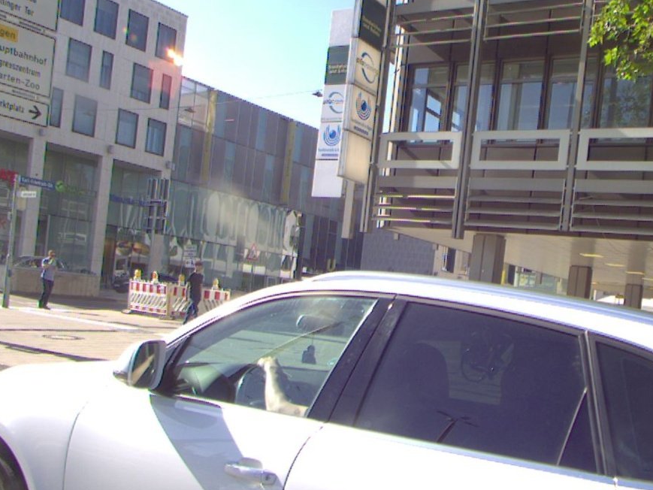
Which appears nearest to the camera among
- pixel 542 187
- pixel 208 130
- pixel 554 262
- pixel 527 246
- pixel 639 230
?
pixel 639 230

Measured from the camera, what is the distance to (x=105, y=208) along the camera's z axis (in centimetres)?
5649

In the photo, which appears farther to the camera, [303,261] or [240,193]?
[303,261]

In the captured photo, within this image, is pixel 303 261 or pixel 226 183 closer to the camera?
pixel 226 183

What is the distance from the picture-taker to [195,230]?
66.9 m

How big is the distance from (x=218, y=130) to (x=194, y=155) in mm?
3495

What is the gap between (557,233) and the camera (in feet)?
53.4

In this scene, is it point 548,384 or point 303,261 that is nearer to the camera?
point 548,384

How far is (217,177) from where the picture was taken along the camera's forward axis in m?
68.8

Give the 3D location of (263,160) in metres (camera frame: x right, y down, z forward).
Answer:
(-5.74, -7.59, 72.61)

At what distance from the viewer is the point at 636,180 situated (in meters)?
15.1

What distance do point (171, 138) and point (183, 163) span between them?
5.21 metres

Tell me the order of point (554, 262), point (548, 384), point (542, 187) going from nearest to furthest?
point (548, 384) < point (542, 187) < point (554, 262)

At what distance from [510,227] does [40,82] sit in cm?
984

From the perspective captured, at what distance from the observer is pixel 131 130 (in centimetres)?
5801

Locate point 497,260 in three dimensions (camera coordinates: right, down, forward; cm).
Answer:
(417, 36, 1769)

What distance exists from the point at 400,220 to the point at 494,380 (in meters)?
15.4

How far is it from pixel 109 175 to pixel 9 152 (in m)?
6.49

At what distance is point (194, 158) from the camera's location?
66652mm

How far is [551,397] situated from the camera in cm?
297

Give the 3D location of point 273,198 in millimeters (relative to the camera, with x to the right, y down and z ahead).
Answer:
(-4975, -4222, 73846)

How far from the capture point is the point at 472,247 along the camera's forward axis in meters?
21.7

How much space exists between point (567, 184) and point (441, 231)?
4019mm
